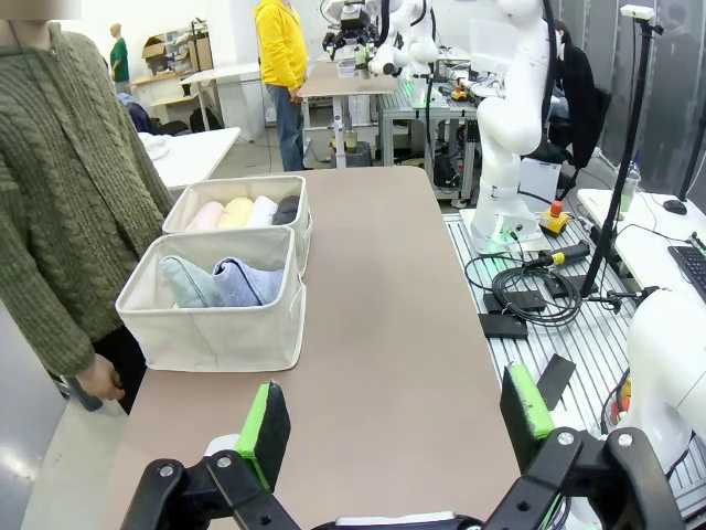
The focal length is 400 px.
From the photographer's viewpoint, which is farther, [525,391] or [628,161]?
[628,161]

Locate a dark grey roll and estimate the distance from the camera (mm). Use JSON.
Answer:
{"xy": [286, 207], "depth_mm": 893}

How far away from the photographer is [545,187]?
2.238 m

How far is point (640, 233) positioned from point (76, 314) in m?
1.457

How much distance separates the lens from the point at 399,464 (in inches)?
19.46

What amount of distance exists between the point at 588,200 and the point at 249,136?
3735mm

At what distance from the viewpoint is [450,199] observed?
287.9 cm

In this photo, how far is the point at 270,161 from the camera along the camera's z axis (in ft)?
12.442

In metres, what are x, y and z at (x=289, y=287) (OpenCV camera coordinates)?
(-0.096, 0.030, 0.627)

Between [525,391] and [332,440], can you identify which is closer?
[525,391]

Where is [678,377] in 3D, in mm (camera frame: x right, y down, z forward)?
(358, 118, 318)

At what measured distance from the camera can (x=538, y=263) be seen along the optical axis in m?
0.993

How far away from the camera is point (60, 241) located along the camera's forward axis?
563mm

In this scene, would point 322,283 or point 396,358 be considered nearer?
point 396,358

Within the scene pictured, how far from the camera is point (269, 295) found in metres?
0.630

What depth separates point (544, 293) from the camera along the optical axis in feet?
3.080

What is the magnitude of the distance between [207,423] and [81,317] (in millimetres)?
338

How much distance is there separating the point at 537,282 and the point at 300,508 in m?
0.810
